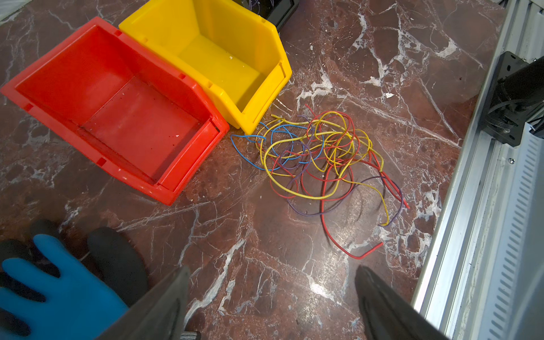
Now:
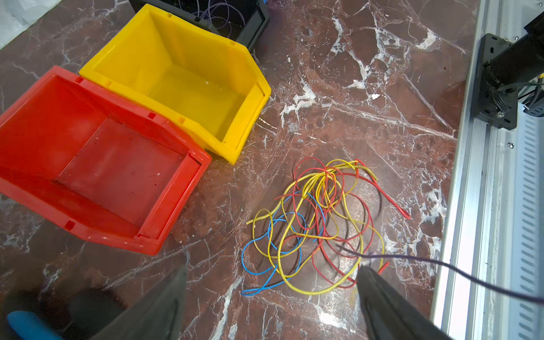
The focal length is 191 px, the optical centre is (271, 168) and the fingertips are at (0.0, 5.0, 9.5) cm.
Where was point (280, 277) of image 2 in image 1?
[279, 246]
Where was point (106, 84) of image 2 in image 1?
[143, 41]
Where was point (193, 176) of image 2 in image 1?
[211, 141]
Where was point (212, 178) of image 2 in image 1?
[227, 148]
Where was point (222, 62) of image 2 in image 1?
[249, 38]
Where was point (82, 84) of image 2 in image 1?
[120, 37]
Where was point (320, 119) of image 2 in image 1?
[334, 109]
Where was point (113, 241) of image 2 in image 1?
[137, 185]
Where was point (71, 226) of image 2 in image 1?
[103, 162]
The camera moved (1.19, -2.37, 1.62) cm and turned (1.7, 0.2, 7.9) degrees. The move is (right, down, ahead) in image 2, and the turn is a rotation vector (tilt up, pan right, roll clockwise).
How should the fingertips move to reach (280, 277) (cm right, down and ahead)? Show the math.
Same point in image 1: (279, 246)
Lens distortion: small
Without the rotation = (279, 246) rotated by (-1.7, -0.2, -7.9) degrees = (290, 251)
Disparity in y = 251 - 277 = -26 px
Pixels from centre = 251 - 168 = 83 px
Depth = (focal length * move down - pixels from centre * move ahead) / disparity = (191 * (-2.37) - 83 * 1.62) / (-26) = (-452.67 - 134.46) / (-26) = -587.13 / (-26) = 22.6 cm
Right of the camera ≈ 1.1 cm
Down from the camera ≈ 12.1 cm
Offset = (right, down, depth) - fingertips = (1.1, 12.1, 22.6) - (0.0, 5.0, 9.5) = (1.1, 7.1, 13.1) cm
Between the fingers? no
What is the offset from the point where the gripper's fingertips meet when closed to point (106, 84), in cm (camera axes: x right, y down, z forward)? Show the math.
Same point in image 1: (143, 41)
Lens distortion: small
Without the rotation = (143, 41) rotated by (-1.7, -0.2, -7.9) degrees = (129, 67)
Disparity in x = 129 - 106 = 23 px
Pixels from centre = 129 - 271 = -142 px
Depth = (focal length * move right - pixels from centre * move ahead) / disparity = (191 * 1.19 - (-142) * 1.62) / 23 = (227.29 - (-230.04)) / 23 = 457.33 / 23 = 19.9 cm
Right of the camera ≈ -17.2 cm
Down from the camera ≈ -8.3 cm
Offset = (right, down, depth) - fingertips = (-17.2, -8.3, 19.9) - (0.0, 5.0, 9.5) = (-17.2, -13.3, 10.4) cm
Between the fingers? no
